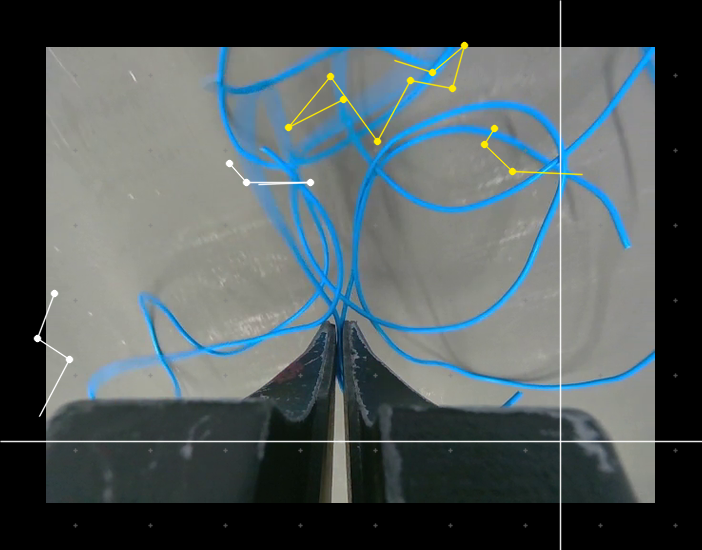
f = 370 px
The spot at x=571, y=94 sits 135 mm from the camera.
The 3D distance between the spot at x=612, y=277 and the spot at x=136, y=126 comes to 217 mm.
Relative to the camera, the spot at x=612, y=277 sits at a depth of 153 mm.
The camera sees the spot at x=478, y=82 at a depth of 139 mm.
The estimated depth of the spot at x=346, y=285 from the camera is 175 mm.
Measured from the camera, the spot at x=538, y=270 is 158 mm away.
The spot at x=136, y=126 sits 167 mm from the camera.
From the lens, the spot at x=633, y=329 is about 159 mm away.
